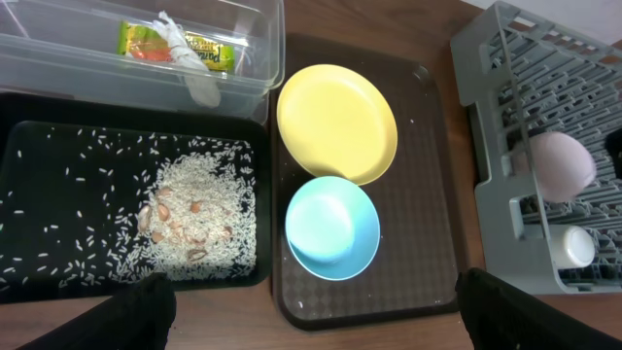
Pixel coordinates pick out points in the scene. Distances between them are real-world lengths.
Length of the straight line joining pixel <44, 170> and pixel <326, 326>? That's roughly 0.343 meters.
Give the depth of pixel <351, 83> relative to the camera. I'd estimate 0.479 meters.
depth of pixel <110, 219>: It's 0.322 meters away.
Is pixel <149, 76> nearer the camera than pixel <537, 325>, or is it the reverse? Pretty sure it's pixel <537, 325>.
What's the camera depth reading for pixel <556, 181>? About 0.474 meters from the camera.
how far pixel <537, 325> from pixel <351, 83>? Looks like 0.449 meters.
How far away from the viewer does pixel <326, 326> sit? Somewhere near 0.371 meters.
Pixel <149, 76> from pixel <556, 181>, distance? About 0.564 meters apart.
